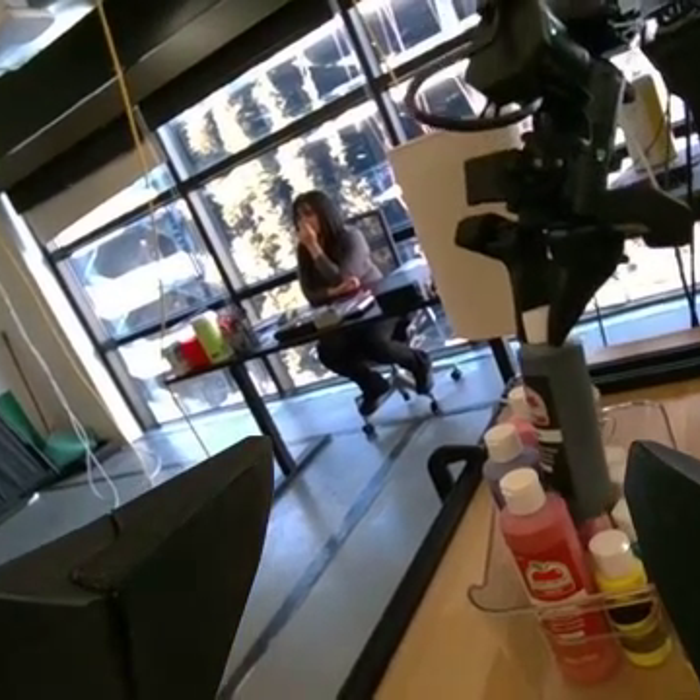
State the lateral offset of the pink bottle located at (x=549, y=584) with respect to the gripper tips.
Estimate: 10.0 cm to the right.
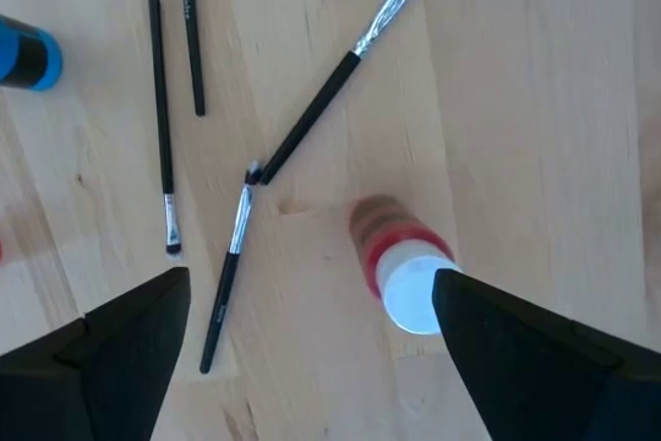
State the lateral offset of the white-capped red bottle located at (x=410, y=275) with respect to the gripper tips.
Estimate: 3.1 cm to the right.
